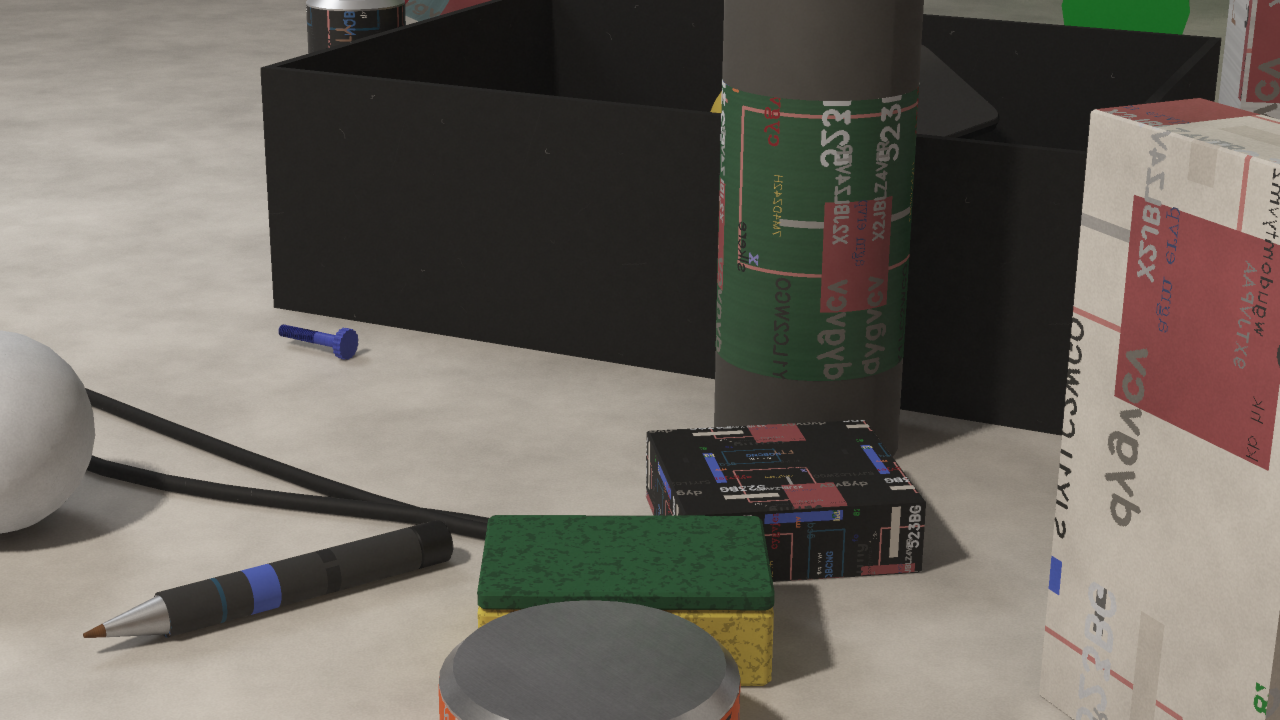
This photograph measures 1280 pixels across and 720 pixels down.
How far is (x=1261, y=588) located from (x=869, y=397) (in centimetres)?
26.9

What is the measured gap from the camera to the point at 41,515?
0.692 m

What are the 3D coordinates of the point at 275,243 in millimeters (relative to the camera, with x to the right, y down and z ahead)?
(-179, -57, 945)

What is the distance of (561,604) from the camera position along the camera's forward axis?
0.577m

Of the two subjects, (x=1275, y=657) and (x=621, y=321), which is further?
(x=621, y=321)

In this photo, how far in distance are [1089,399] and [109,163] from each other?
83.7cm

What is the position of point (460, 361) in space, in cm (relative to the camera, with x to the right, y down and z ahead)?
(-8.2, 0.1, 88.5)

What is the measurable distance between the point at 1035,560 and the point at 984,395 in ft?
0.447

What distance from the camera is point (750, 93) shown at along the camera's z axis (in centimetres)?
72.4

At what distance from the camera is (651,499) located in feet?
2.381

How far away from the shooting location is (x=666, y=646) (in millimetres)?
553

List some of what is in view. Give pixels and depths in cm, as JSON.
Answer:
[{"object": "box", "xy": [796, 493], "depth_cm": 67.5}, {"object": "marker", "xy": [282, 582], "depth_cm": 64.3}]

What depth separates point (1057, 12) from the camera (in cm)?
183.6

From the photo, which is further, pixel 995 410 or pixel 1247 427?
pixel 995 410

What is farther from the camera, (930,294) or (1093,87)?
(1093,87)

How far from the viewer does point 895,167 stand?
732 mm

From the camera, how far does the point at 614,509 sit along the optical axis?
0.730 meters

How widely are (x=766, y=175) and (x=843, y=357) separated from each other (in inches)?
3.05
